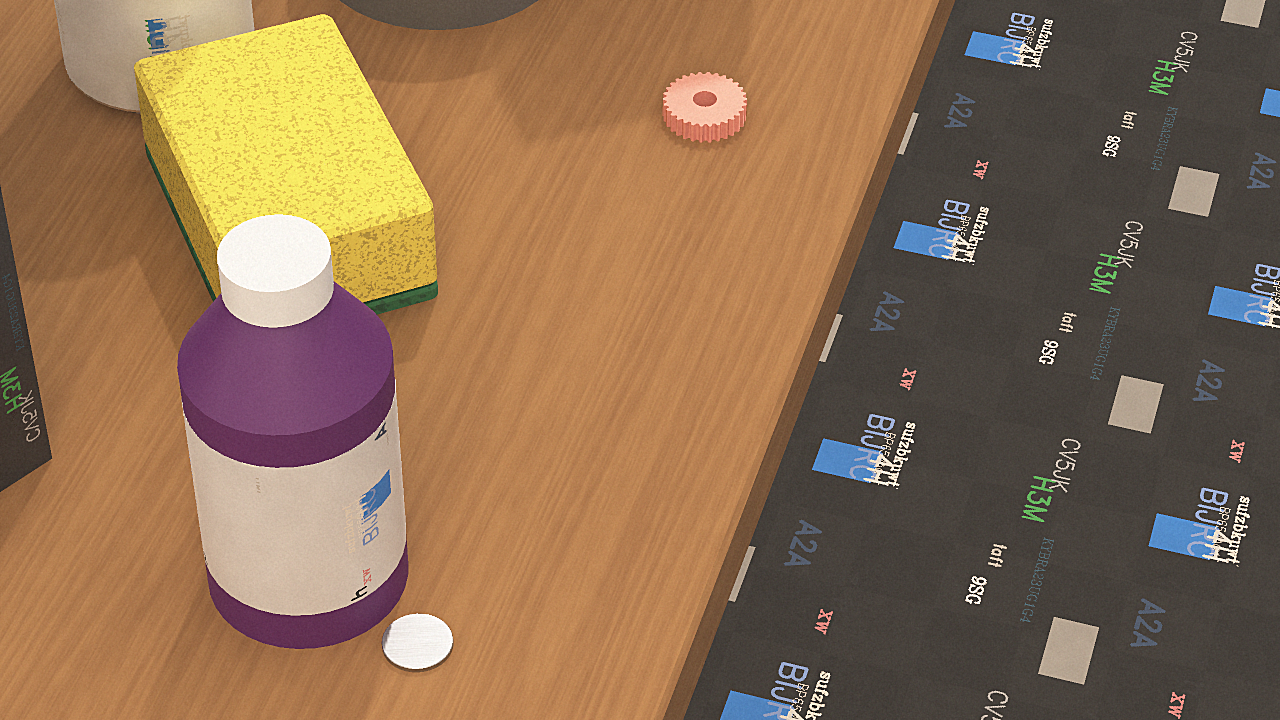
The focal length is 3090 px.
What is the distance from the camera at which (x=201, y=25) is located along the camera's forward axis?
1031mm

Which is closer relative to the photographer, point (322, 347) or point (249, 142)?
point (322, 347)

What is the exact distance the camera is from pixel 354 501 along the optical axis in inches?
33.64

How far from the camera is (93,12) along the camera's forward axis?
3.357 ft

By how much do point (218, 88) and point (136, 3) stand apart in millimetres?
43

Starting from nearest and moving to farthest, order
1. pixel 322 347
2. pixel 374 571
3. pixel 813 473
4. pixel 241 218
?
pixel 322 347 → pixel 374 571 → pixel 241 218 → pixel 813 473

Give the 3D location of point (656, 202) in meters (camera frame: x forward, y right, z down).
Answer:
(1.025, 0.005, -0.052)

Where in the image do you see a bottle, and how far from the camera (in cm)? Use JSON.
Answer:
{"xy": [294, 443], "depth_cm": 82.9}

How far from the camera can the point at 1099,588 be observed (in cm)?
179.1

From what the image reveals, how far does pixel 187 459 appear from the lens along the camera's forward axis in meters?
0.942

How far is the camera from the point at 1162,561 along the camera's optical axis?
1806 millimetres

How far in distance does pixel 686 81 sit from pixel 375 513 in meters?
0.253

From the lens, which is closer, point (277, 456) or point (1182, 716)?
point (277, 456)

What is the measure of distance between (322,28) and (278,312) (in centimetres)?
23.2

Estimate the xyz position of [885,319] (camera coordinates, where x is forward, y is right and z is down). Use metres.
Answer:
(1.948, 0.155, -0.025)

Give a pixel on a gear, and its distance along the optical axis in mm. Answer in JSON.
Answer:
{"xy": [704, 107], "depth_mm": 1048}

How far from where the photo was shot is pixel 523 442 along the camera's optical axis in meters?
0.948

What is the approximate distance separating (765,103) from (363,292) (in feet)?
0.554

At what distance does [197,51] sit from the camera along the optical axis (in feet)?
3.331
